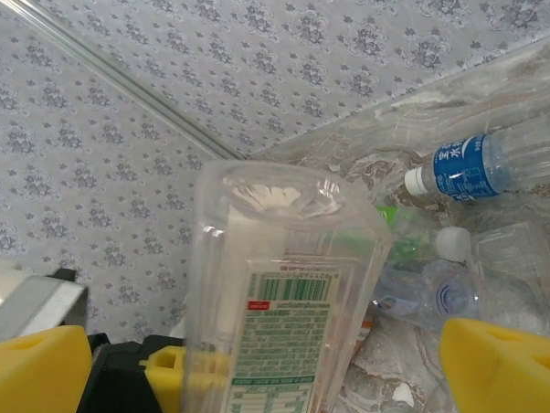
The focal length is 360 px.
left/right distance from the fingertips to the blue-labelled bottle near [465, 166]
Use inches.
right 7.7
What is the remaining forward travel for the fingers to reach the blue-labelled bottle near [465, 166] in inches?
9.9
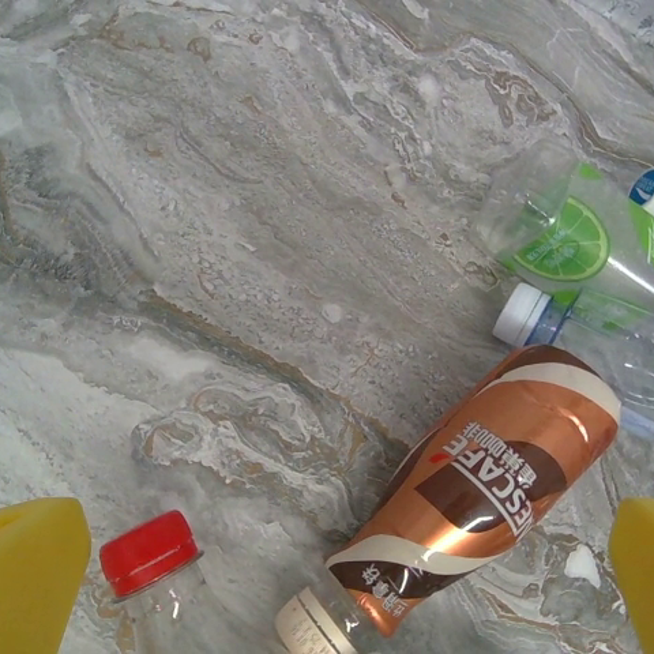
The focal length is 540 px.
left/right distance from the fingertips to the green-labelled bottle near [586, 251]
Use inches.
right 4.7
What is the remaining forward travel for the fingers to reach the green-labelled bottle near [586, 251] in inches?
7.4
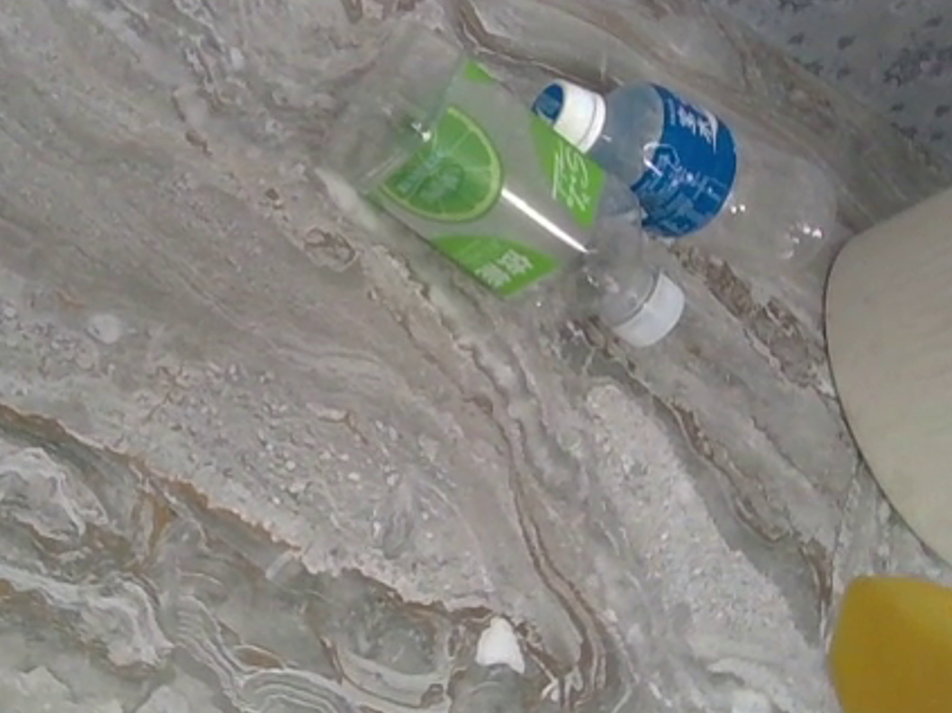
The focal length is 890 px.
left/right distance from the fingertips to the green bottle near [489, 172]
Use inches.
right 1.3
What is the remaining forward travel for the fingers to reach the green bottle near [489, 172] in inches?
9.4
